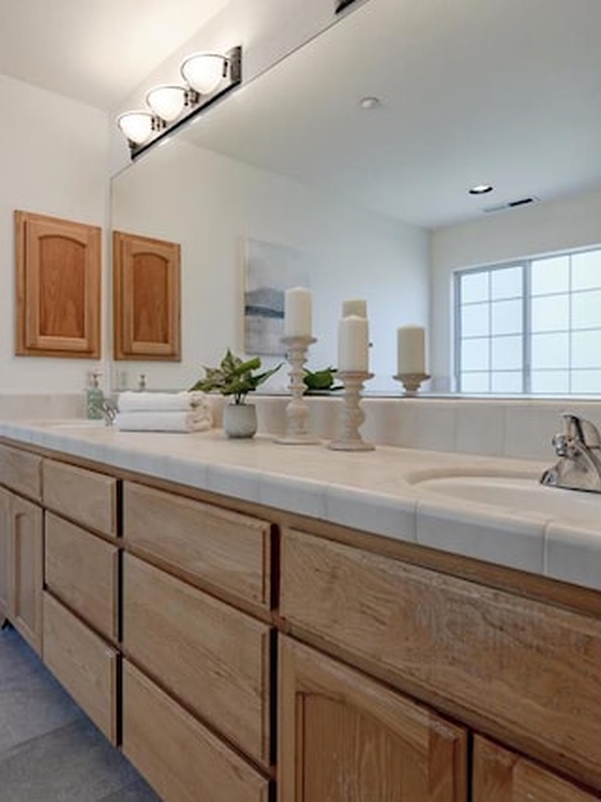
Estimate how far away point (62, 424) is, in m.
2.10
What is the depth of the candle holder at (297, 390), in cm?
136.1
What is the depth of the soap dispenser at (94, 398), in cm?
227.9
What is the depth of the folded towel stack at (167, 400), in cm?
163.9
